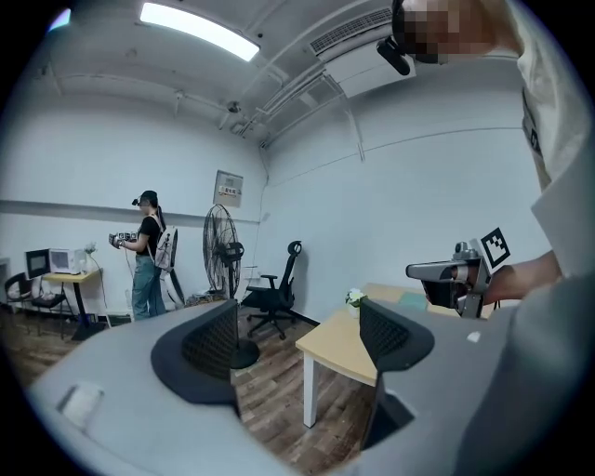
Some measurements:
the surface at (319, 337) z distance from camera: 48.5 cm
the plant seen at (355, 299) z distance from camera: 60.7 cm
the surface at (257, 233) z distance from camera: 234.4 cm
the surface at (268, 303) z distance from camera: 142.6 cm
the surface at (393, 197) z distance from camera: 111.3 cm
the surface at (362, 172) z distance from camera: 131.5 cm
